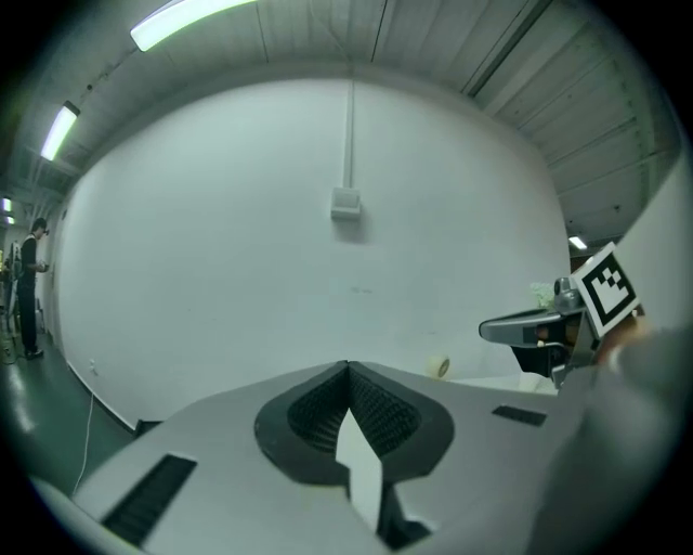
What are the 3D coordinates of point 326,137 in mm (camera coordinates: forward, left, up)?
(528, 83, 569)

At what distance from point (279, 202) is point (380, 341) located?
57.6cm

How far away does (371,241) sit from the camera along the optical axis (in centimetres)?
52.3

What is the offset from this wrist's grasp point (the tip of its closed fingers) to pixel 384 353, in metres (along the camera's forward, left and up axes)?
(0.399, -0.117, -0.194)

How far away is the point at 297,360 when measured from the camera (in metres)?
0.48

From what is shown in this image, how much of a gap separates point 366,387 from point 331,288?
0.43 meters

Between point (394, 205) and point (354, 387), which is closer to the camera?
point (354, 387)

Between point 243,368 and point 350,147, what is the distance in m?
0.89

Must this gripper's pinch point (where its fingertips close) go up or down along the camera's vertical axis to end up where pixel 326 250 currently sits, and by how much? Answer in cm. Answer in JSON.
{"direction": "up", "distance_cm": 14.4}

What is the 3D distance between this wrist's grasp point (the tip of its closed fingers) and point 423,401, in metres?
0.06

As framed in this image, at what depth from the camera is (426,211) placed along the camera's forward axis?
54.9 cm

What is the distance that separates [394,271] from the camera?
0.53 meters

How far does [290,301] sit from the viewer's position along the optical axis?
490 mm

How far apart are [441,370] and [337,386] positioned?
443 millimetres

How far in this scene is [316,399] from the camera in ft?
0.24

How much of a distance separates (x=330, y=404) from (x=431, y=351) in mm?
573

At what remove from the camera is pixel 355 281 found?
0.51m

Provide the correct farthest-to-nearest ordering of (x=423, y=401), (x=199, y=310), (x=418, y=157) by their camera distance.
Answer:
(x=418, y=157), (x=199, y=310), (x=423, y=401)

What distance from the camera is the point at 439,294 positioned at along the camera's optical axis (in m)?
0.54

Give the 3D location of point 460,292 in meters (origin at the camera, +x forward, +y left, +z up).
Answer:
(0.548, -0.430, -0.048)

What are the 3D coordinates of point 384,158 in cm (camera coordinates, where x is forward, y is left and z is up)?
(54.4, -14.6, 47.1)

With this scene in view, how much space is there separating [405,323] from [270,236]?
0.53 meters

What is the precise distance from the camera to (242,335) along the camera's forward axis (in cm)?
46.8

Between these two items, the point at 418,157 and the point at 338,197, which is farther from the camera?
the point at 418,157

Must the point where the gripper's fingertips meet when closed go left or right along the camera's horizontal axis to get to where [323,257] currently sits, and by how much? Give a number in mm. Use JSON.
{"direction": "left", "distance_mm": 84}

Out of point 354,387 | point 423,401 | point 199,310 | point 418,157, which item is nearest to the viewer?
point 423,401

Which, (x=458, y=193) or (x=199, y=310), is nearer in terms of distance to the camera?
(x=199, y=310)
